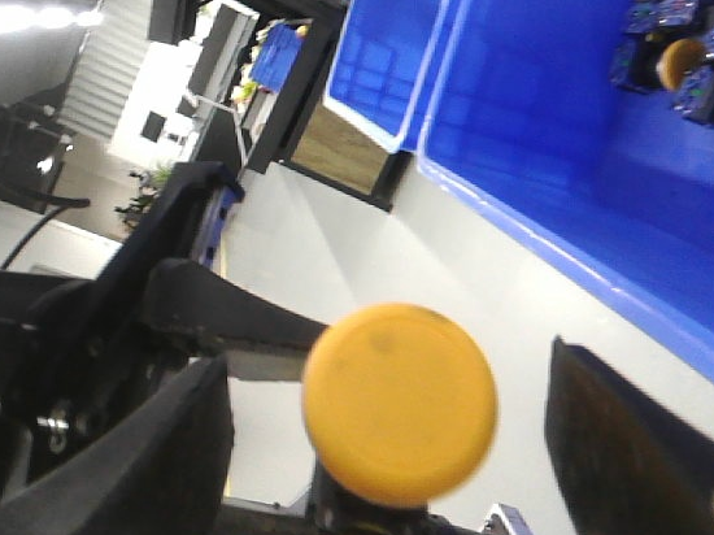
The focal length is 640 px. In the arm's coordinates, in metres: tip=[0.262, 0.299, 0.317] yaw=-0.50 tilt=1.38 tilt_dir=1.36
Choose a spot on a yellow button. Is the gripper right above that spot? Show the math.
Yellow button: at (400, 395)
Going straight down, the gripper lands at: (418, 410)
Error right in the picture ≈ -0.001 m
Error up in the picture ≈ 0.003 m
Picture right, in the arm's axes = (cos(yaw), sin(yaw)) = (cos(-0.50), sin(-0.50)) = (0.878, -0.479)
Picture up, in the arm's axes = (-sin(yaw), cos(yaw)) = (0.479, 0.878)
Move = error right × picture right + error up × picture up = -0.001 × (0.878, -0.479) + 0.003 × (0.479, 0.878) = (0.001, 0.003) m
Target = tip + move = (0.262, 0.299) + (0.001, 0.003) = (0.263, 0.302) m
Distance to move = √(0.001² + 0.003²) = 0.003 m
Lined up (within 0.02 m)? 0.003 < 0.02, so yes
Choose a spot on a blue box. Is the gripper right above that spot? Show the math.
Blue box: at (666, 213)
Going straight down, the gripper lands at: (418, 410)
Error right in the picture ≈ -0.050 m, ignoring height (the point only appears right of the landing spot because of the viewpoint)
Error up in the picture ≈ 0.294 m
Picture right, in the arm's axes = (cos(yaw), sin(yaw)) = (cos(-0.50), sin(-0.50)) = (0.878, -0.479)
Picture up, in the arm's axes = (-sin(yaw), cos(yaw)) = (0.479, 0.878)
Move = error right × picture right + error up × picture up = -0.050 × (0.878, -0.479) + 0.294 × (0.479, 0.878) = (0.097, 0.282) m
Target = tip + move = (0.262, 0.299) + (0.097, 0.282) = (0.359, 0.581) m
Distance to move = √(0.097² + 0.282²) = 0.298 m
Lined up (within 0.02 m)? 0.298 ≥ 0.02, so no
